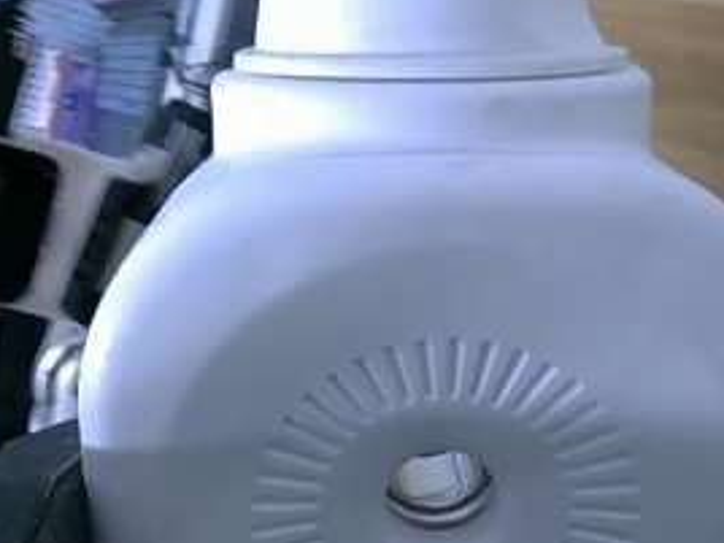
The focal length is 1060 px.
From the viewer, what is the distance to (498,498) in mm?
82

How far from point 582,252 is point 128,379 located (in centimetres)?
3.4

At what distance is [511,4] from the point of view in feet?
0.259

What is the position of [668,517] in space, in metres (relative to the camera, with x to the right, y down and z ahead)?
(0.023, 0.019, 0.080)

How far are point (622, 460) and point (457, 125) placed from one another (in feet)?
0.092

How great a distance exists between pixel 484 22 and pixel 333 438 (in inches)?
1.29

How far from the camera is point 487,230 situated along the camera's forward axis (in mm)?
75

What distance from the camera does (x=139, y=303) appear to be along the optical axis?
0.253 ft

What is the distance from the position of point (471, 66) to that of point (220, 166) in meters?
0.021

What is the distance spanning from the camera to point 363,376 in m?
0.078

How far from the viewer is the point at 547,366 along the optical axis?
0.255 feet

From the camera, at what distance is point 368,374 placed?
78mm

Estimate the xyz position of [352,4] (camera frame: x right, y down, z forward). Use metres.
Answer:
(-0.001, -0.020, 0.079)

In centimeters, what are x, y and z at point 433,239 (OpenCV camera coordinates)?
(0.5, -0.2, 7.6)

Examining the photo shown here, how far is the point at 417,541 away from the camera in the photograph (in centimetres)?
8.3

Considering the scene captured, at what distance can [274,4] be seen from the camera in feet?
0.277

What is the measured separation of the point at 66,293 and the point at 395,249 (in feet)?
0.786
